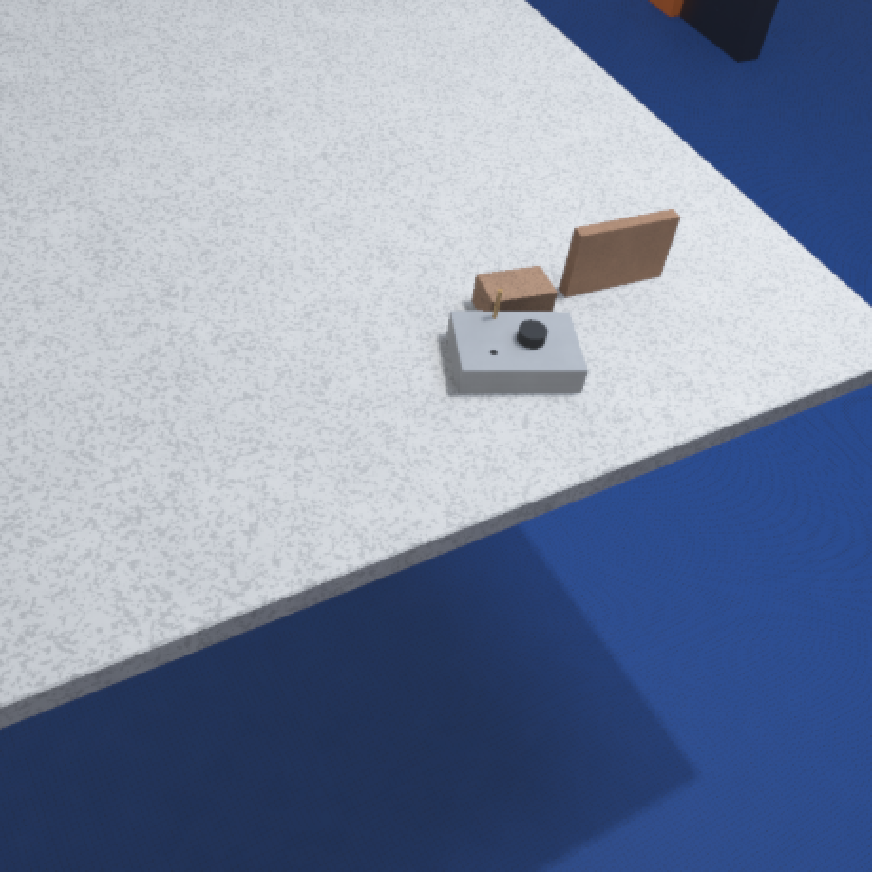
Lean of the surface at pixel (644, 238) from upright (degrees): 0 degrees
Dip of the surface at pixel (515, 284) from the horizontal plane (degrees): 0 degrees
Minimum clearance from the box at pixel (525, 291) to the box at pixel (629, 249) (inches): 1 inch
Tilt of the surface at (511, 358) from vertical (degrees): 90 degrees
